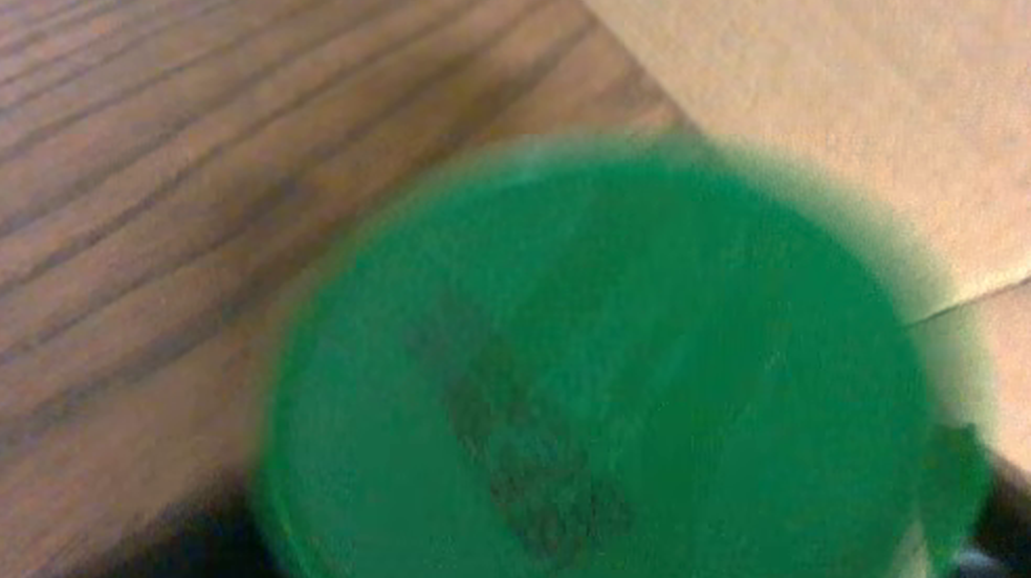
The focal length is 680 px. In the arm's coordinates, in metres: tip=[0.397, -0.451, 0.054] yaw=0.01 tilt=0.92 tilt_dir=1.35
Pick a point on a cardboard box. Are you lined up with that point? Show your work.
Cardboard box: at (960, 55)
Where the gripper would land if lowered vertically: (536, 518)
Offset right in the picture ≈ 0.066 m
Offset up in the picture ≈ 0.082 m
Picture right, in the arm's axes = (cos(yaw), sin(yaw)) = (cos(0.01), sin(0.01)) = (1.000, 0.010)
Picture up, in the arm's axes = (-sin(yaw), cos(yaw)) = (-0.010, 1.000)
Move = offset right × picture right + offset up × picture up = 0.066 × (1.000, 0.010) + 0.082 × (-0.010, 1.000) = (0.065, 0.083) m
Target = tip + move = (0.397, -0.451) + (0.065, 0.083) = (0.462, -0.368) m
Length of the move = √(0.065² + 0.083²) = 0.105 m
Lined up (within 0.02 m)? 0.105 ≥ 0.02, so no
